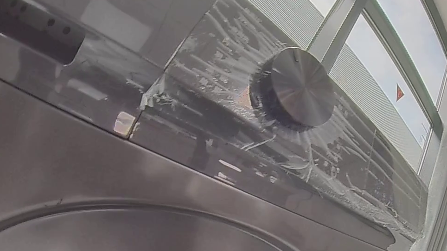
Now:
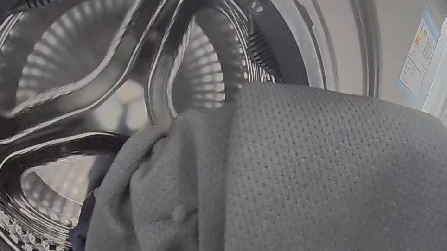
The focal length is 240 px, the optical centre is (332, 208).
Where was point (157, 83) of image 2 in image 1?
out of view
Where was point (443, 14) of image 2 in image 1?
[408, 246]
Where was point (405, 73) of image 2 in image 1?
out of view
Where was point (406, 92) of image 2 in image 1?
out of view
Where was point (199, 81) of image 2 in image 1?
out of view
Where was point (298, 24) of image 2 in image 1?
out of view
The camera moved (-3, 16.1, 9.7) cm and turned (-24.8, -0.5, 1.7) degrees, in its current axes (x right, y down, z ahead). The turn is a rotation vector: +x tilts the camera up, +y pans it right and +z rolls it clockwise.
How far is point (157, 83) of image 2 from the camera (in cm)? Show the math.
Same point in image 1: out of view, so can't triangulate
Depth ≈ 29.2 cm
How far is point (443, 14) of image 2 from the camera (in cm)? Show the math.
Same point in image 1: (408, 246)
Lens distortion: too large to triangulate
Depth ≈ 24.9 cm
